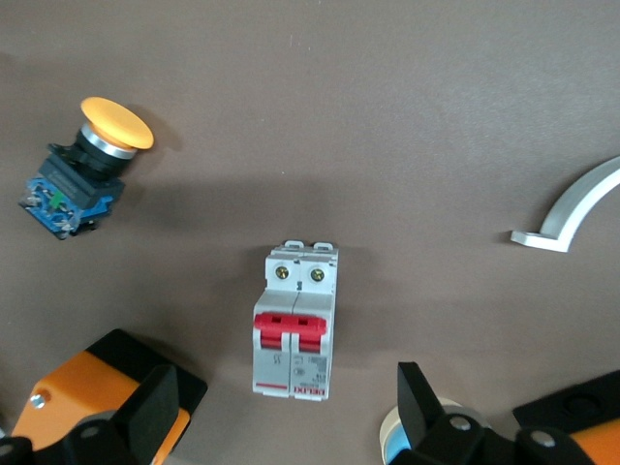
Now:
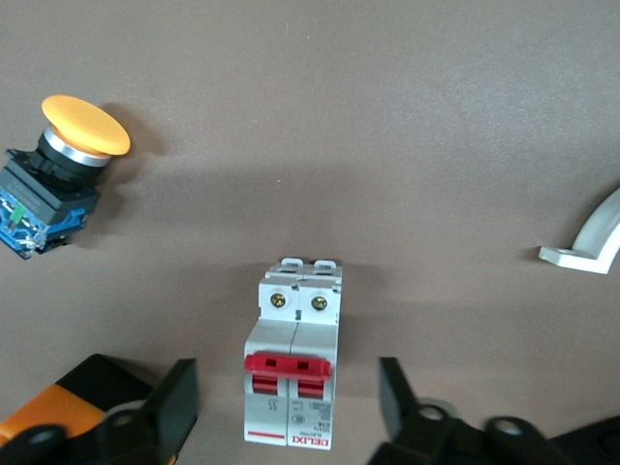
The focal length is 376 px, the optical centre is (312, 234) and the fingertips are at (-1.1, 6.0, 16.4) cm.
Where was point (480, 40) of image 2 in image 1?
[457, 51]
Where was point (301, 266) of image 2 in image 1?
[302, 247]
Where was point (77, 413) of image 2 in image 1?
[104, 374]
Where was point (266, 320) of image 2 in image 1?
[272, 289]
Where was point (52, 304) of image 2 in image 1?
[80, 283]
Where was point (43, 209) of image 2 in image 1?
[78, 196]
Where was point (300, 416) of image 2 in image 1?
[301, 369]
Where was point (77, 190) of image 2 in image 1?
[107, 180]
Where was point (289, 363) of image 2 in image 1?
[292, 320]
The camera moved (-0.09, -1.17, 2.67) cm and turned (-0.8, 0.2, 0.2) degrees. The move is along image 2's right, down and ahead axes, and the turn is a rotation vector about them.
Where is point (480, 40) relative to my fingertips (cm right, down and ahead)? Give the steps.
Match in image 1: (457, 51)
Lens distortion: small
Corrected for the turn = (457, 51) rotated by (0.8, -0.2, -0.2) degrees = (456, 44)
Parallax in x = 456 - 480 = -24 px
Pixels from centre = 456 - 312 = 144 px
Depth = (focal length * move right - pixels from centre * move ahead) / parallax = (376 * (-0.09) - 144 * 2.67) / (-24) = (-33.84 - 384.48) / (-24) = -418.32 / (-24) = 17.4 cm
Right of the camera ~ 7.9 cm
Down from the camera ~ -9.1 cm
Offset = (right, down, depth) - fingertips = (7.9, -9.1, 17.4) - (-1.1, 6.0, 16.4) = (9.0, -15.1, 1.0) cm
Between the fingers? no
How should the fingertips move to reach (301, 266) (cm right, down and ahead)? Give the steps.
Match in image 1: (302, 247)
Lens distortion: small
Corrected for the turn = (302, 247) rotated by (0.8, -0.2, -0.2) degrees = (301, 242)
Parallax in y = 242 - 266 = -24 px
Pixels from centre = 242 - 234 = 8 px
Depth = (focal length * move down - pixels from centre * move ahead) / parallax = (376 * (-1.17) - 8 * 2.67) / (-24) = (-439.92 - 21.36) / (-24) = -461.28 / (-24) = 19.2 cm
Right of the camera = (x - centre x) * depth / focal length = (301 - 312) * 19.2 / 376 = -0.6 cm
Down from the camera = (y - centre y) * depth / focal length = (266 - 234) * 19.2 / 376 = 1.6 cm
Offset = (right, down, depth) - fingertips = (-0.6, 1.6, 19.2) - (-1.1, 6.0, 16.4) = (0.5, -4.4, 2.8) cm
Between the fingers? no
